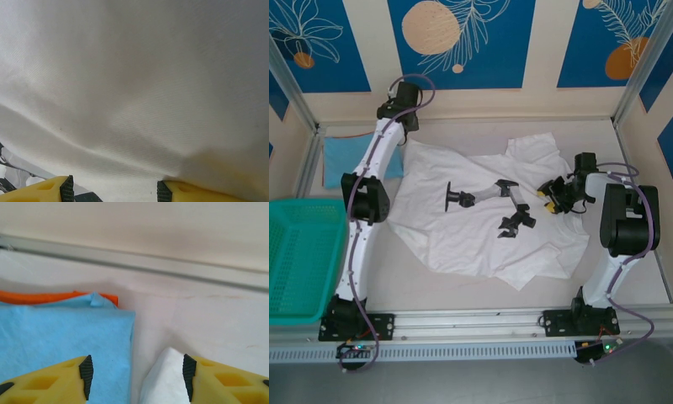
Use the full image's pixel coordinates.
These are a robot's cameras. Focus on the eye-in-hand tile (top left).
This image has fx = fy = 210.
In the gripper's frame, where vertically is the white cloth near (120, 78) compared with the gripper's line of pointing (centimeters)? Number only. Positive means up.
4.8
How far to go forward till I'm level with the white cloth near (120, 78) (centimeters)? Number only.
0.6
I need to line up with the white cloth near (120, 78). How far sideways (centimeters)? Number only. Use signs: + is left.
-0.1
